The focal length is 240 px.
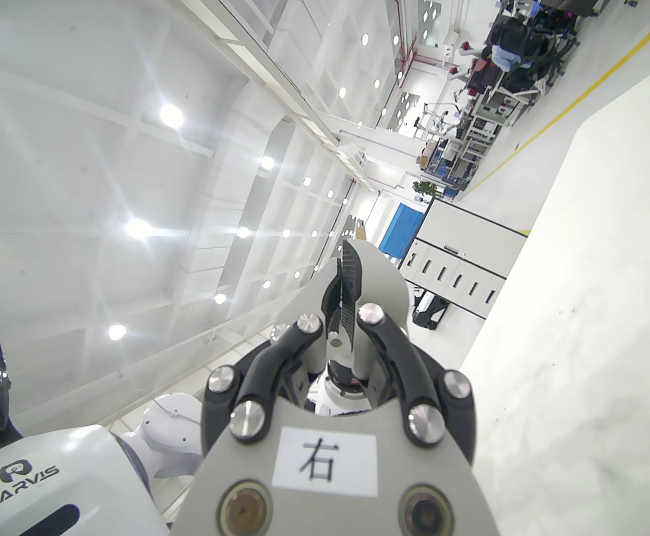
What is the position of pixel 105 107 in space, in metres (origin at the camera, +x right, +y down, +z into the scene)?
(-2.295, -1.555, 2.372)

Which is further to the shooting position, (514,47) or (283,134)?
(283,134)

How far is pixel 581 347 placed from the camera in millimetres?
253

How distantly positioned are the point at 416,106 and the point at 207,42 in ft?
19.851

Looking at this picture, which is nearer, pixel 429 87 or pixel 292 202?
pixel 292 202

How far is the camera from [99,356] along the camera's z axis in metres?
3.741

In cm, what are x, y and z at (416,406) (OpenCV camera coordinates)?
(2.7, 4.3, 6.8)

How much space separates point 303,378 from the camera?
9.4 centimetres

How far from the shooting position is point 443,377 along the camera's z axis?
0.078 meters

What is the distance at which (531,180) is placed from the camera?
2643 millimetres

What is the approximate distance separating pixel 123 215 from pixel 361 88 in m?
6.201

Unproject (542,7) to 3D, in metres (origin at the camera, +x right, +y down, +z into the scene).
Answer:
(3.066, -3.467, 2.919)

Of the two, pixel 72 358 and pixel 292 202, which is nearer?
pixel 72 358

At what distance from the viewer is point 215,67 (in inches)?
129.35

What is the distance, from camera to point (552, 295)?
343mm

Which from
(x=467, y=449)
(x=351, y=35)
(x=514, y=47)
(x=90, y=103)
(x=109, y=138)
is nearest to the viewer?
(x=467, y=449)

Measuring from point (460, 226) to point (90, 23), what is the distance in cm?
380.0

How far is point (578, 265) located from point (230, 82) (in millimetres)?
4518

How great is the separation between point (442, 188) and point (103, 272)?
23.862 ft

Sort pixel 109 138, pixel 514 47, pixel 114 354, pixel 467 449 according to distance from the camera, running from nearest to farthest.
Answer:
pixel 467 449, pixel 109 138, pixel 514 47, pixel 114 354

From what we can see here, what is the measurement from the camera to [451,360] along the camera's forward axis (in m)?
2.623

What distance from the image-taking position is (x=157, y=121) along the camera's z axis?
9.448 ft

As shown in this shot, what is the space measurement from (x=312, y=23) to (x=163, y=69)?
292.1 cm
